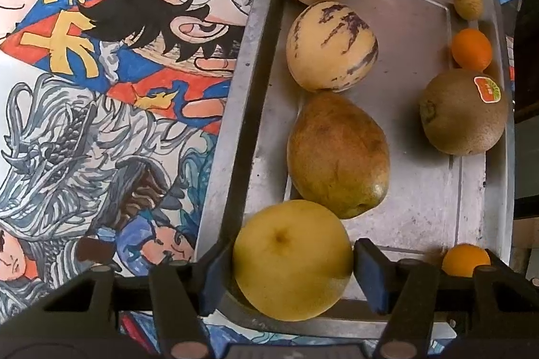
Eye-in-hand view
is the purple-striped melon over 1 inch wide
True or false?
true
Can you tell how far the purple-striped melon is from the camera?
The camera is 7.1 inches from the purple-striped melon.
Which is the more faraway one, the tiny brown fruit at (468, 2) or the yellow round fruit at (291, 260)?
The tiny brown fruit is deeper.
Work out how far the brown pear is from the camera's viewpoint.
The depth is 6.4 inches.
The stickered kiwi — depth?
The stickered kiwi sits about 7.6 inches away.
